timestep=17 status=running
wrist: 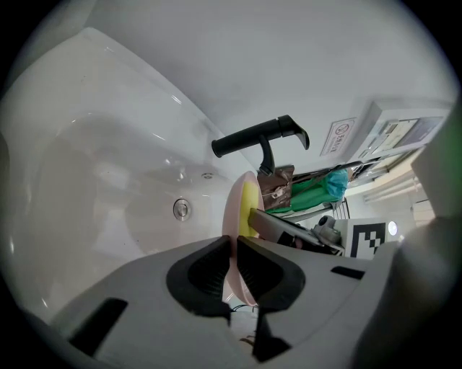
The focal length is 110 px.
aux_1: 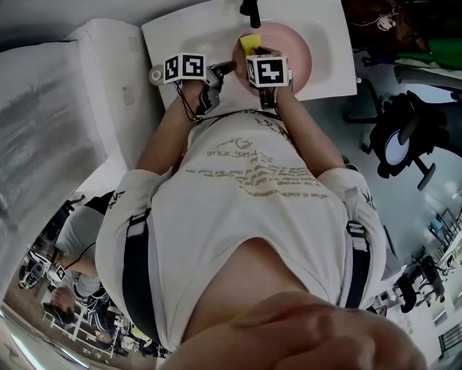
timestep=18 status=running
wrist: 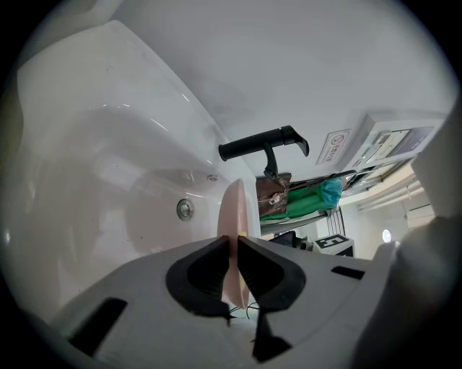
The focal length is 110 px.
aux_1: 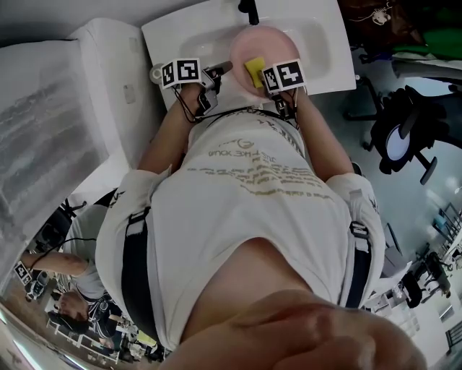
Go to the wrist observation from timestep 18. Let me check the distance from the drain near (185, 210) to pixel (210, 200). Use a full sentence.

Going straight from the drain near (185, 210) to pixel (210, 200) covers 113 mm.

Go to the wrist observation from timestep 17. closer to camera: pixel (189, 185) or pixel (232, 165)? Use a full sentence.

Checking pixel (189, 185) against pixel (232, 165), the one with less depth is pixel (189, 185).

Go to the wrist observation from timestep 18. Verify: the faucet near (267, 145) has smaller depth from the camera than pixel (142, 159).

no

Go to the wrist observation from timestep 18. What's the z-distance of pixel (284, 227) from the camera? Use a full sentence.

From where the picture was taken, pixel (284, 227) is about 834 mm away.

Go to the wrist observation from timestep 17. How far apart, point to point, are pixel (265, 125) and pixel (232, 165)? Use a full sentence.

distance from pixel (265, 125) to pixel (232, 165) is roughly 165 mm

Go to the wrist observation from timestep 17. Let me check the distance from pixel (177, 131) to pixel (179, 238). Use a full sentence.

Taking depth into account, pixel (177, 131) and pixel (179, 238) are 247 mm apart.

